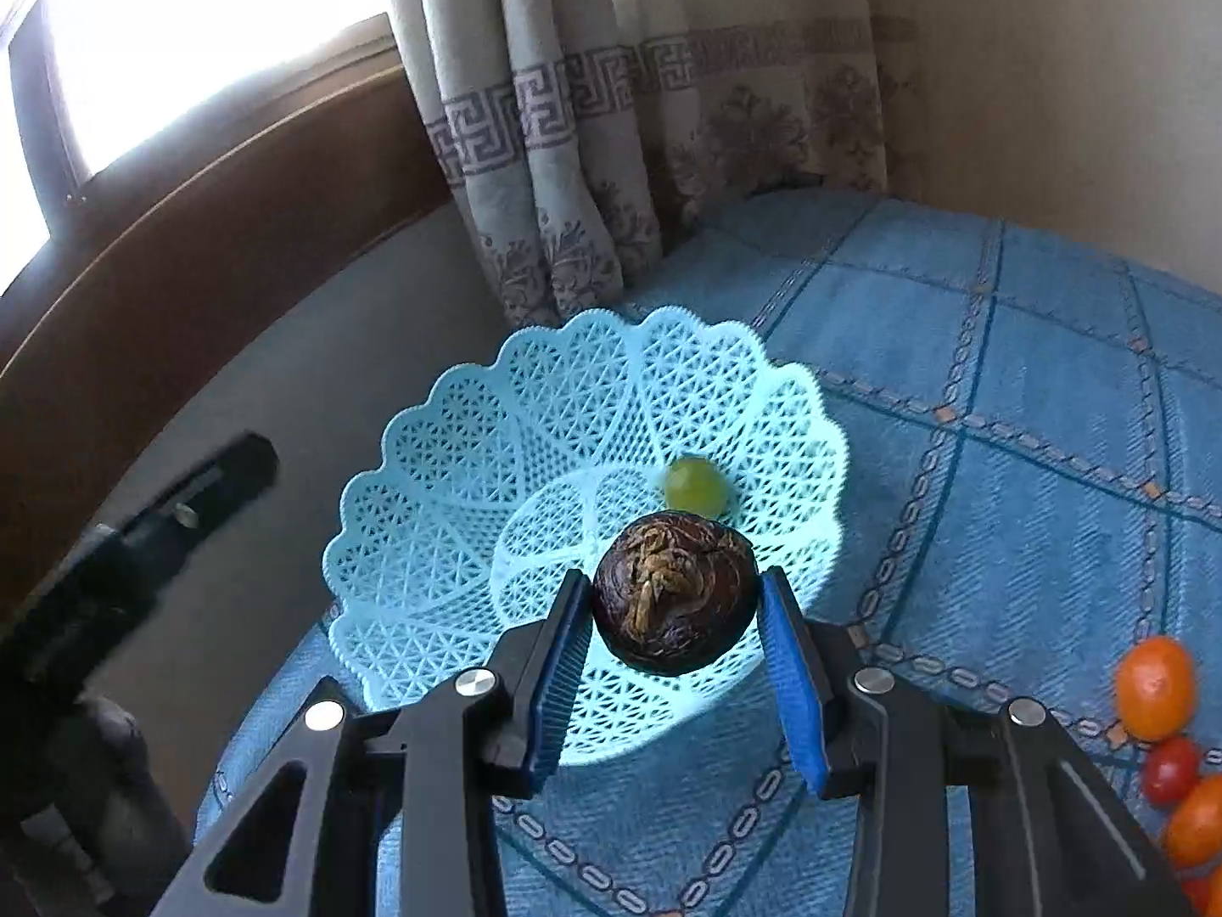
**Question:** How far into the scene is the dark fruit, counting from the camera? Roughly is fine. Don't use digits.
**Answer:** four inches

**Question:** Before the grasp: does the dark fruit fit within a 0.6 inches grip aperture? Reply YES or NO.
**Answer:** NO

